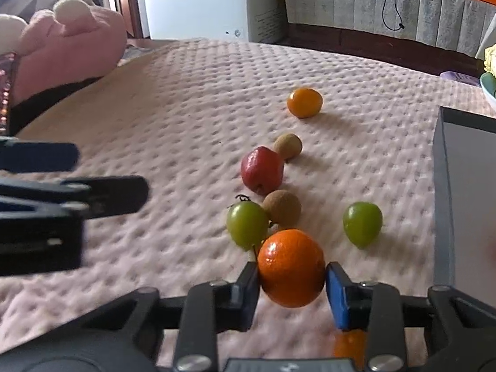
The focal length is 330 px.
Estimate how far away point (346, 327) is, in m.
0.098
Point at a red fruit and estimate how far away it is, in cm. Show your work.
Position in the image: (262, 167)
Opposite edges: (247, 186), (278, 155)
Apparent size = √((278 - 247)² + (186 - 155)²) = 44 px
True size ≈ 3.5 cm
Depth = focal length × true size / apparent size = 330 × 3.5 / 44 = 26.2 cm
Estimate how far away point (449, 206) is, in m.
0.185
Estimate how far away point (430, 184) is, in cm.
26.6
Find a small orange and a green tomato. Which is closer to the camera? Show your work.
Small orange: at (291, 261), depth ≈ 13.5 cm
Green tomato: at (363, 219), depth ≈ 20.9 cm
Comparison: 13.5 < 20.9
Closer to the camera: small orange
